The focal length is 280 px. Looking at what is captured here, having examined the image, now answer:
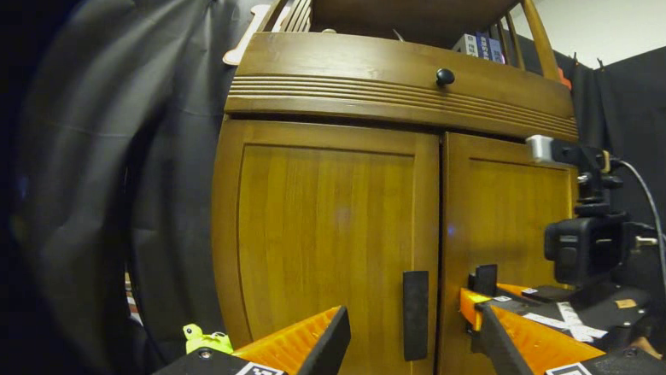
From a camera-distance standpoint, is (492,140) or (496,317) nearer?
(496,317)

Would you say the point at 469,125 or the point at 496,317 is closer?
the point at 496,317

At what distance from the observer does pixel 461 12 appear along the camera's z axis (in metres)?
0.570

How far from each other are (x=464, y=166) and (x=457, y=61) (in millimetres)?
185

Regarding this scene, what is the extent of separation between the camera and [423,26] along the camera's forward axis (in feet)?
2.203

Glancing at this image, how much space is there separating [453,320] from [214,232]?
0.310 m

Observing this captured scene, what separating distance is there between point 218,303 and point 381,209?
635 mm

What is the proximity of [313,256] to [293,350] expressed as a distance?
7.99 inches

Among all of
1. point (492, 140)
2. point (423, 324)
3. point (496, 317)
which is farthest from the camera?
point (492, 140)

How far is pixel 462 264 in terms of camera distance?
287 millimetres

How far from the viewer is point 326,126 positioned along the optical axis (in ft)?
1.025

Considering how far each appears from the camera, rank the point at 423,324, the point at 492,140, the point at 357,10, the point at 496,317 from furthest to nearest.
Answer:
the point at 357,10
the point at 492,140
the point at 423,324
the point at 496,317

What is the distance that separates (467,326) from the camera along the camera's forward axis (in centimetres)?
27.8

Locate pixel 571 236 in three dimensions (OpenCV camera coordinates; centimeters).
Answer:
(17.7, 4.5, 14.6)

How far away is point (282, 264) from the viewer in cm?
29.8

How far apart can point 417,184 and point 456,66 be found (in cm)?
20.6

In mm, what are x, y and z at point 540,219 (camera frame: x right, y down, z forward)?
(276, 53, 290)

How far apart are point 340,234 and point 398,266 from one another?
0.080m

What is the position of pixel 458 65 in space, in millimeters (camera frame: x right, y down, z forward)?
(168, -203, 325)

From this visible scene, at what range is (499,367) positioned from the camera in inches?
3.21

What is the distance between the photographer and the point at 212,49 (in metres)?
0.724

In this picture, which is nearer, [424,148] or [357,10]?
[424,148]

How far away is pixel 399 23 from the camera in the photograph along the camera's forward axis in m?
0.682
